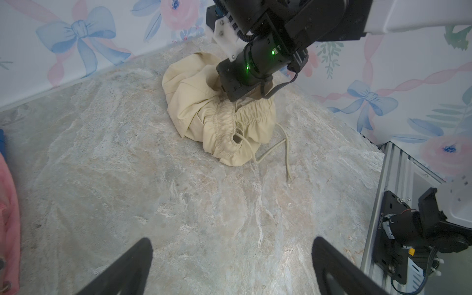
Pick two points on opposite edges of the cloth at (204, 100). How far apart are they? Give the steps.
Physical size ~ 28.0 cm
Edge pixels: (165, 72), (264, 143)
Size in pixels = sqrt((264 - 165)**2 + (143 - 72)**2) = 122 px
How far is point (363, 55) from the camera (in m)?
0.491
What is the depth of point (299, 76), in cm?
63.9
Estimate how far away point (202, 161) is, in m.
0.361
